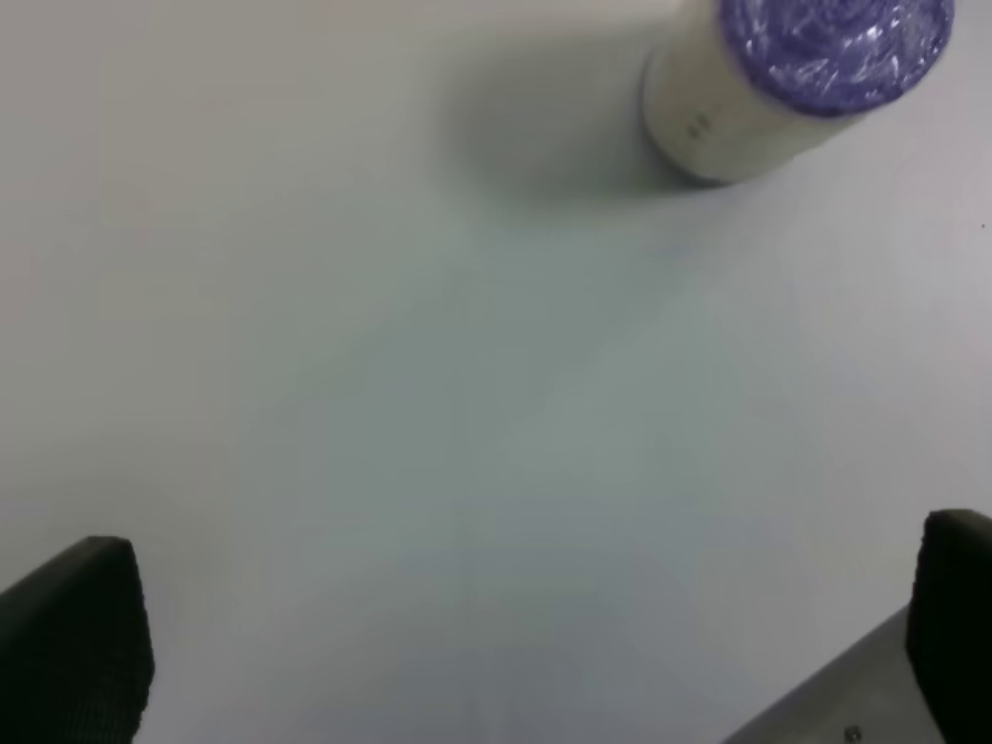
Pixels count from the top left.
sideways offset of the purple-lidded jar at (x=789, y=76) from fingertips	right by 7 cm
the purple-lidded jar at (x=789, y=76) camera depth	25 cm
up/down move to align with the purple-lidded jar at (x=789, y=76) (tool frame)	up by 5 cm
